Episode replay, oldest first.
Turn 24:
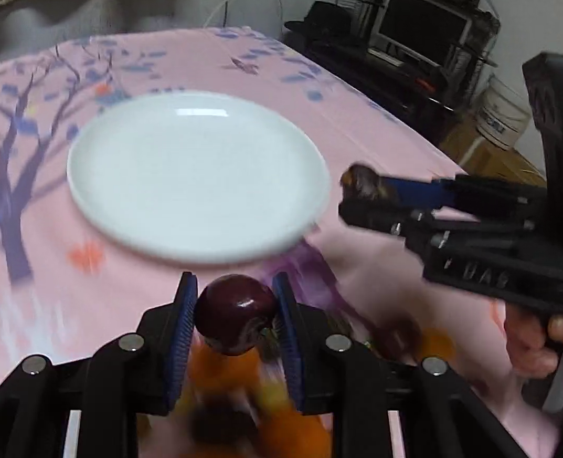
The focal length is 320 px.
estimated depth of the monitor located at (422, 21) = 115.3 centimeters.
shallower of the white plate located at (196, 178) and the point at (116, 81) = The white plate located at (196, 178).
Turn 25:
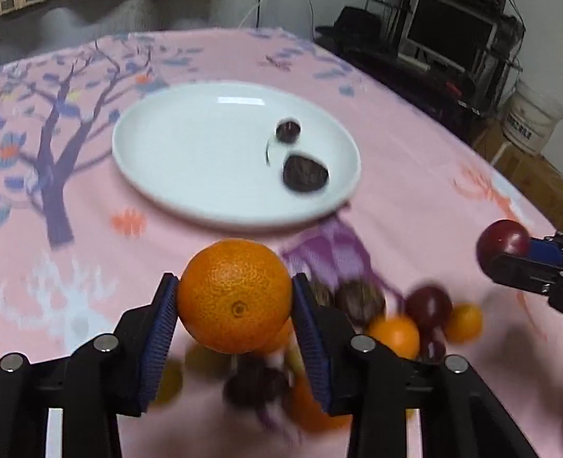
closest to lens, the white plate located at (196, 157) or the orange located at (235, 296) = The orange.
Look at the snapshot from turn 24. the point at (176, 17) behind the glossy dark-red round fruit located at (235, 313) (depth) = 82.8 centimeters.
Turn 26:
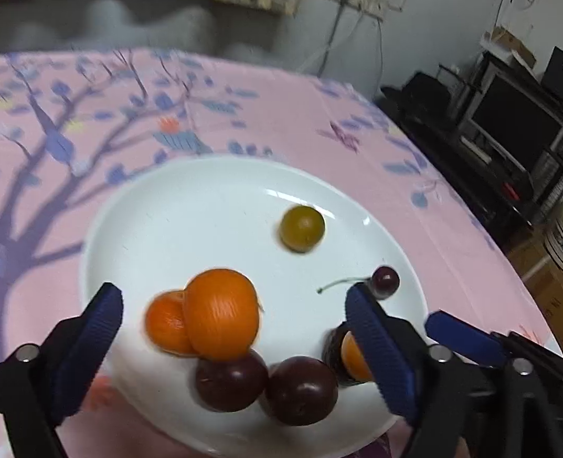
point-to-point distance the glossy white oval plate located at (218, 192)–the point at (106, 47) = 81.3 centimeters.
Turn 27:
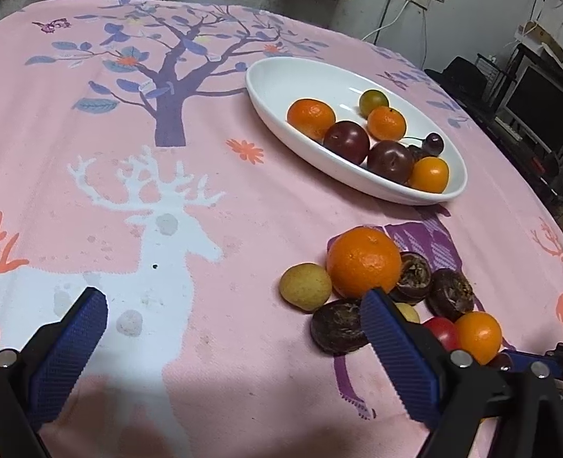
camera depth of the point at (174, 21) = 42.9 centimeters.
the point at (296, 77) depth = 36.2 centimeters.
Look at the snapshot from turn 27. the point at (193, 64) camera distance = 33.7 centimeters.
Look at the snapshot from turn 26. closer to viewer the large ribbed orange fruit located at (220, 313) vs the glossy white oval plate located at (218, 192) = The large ribbed orange fruit.
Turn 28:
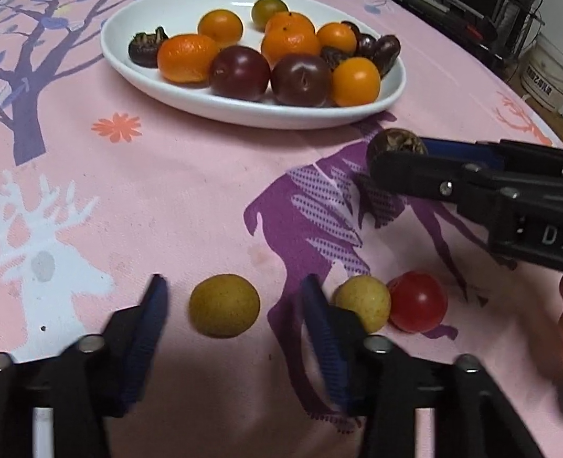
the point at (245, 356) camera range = 12.7 centimeters.
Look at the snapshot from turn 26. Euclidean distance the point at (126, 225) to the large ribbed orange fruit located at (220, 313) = 11.2 centimeters.
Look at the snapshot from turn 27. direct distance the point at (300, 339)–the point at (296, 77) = 31.1 centimeters.
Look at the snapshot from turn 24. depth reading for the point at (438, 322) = 26.9 centimeters.
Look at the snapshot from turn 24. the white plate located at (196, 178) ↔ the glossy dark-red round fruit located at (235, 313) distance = 23.2 centimeters.
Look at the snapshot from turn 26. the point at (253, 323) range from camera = 15.6 centimeters.
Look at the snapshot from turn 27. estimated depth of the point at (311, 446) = 12.6 centimeters.
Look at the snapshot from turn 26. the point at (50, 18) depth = 58.6 centimeters.
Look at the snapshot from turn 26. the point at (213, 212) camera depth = 26.8 centimeters.
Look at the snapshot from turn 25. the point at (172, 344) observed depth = 19.4 centimeters.
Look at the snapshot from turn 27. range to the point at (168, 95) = 27.6 centimeters.
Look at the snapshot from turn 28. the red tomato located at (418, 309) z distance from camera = 13.0 centimeters.
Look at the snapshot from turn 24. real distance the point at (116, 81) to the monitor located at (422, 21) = 138.2 centimeters.
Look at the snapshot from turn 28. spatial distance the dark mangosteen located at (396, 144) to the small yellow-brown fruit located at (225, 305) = 10.7 centimeters.
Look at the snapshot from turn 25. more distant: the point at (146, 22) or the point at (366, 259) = The point at (146, 22).
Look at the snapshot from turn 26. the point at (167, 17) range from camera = 75.3 centimeters.
